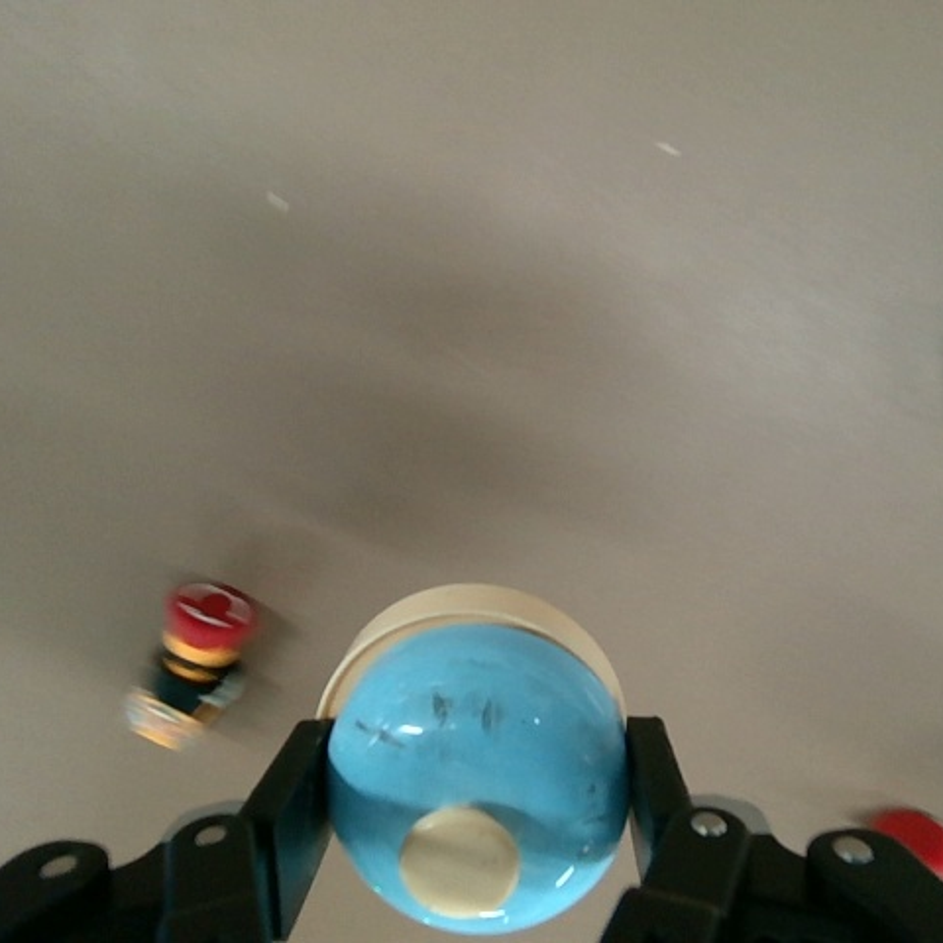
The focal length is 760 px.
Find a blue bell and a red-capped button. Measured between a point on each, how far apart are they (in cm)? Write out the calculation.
Blue bell: at (478, 776), depth: about 12.3 cm
Red-capped button: at (191, 665), depth: about 35.2 cm
Difference in the image plane: about 15.4 cm
Depth difference = 35.2 - 12.3 = 22.9 cm
Straight-line distance = sqrt(difference in the image plane^2 + depth difference^2) = sqrt(15.4^2 + 22.9^2) = 27.6 cm
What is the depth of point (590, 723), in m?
0.133
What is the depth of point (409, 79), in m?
0.307
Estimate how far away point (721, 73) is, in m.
0.294
